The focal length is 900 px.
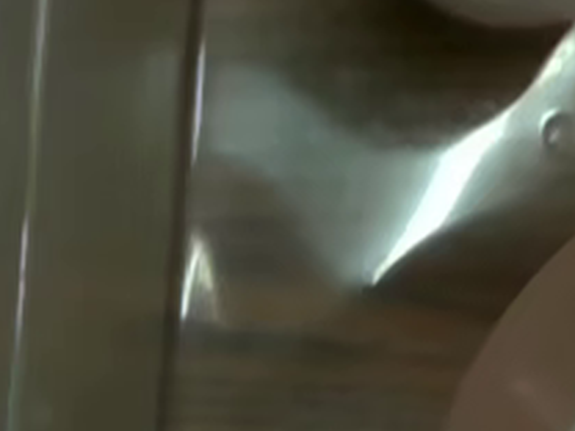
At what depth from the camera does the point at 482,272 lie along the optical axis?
197 mm

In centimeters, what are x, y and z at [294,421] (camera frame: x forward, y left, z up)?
(19.8, -0.2, -4.5)

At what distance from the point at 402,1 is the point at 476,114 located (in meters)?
0.03

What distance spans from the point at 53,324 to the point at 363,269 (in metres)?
0.07

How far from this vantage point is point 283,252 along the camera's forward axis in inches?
7.81

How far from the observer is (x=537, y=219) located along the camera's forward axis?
0.20 meters

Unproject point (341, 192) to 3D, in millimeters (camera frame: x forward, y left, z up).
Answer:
(198, -12, 5)

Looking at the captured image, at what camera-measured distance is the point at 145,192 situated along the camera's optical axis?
0.653 feet

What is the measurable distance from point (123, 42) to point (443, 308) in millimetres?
88

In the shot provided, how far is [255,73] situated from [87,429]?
0.276 feet

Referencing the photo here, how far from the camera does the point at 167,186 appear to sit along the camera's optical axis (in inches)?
7.83

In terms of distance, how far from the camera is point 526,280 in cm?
19.7

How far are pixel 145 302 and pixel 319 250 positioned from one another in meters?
0.04

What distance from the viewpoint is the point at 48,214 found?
199 mm

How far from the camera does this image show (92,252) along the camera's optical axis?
19.9 centimetres

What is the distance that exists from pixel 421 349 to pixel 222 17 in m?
0.08

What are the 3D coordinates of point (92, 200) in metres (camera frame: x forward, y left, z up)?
(0.199, 0.040, 0.003)

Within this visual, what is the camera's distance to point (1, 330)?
0.20 m
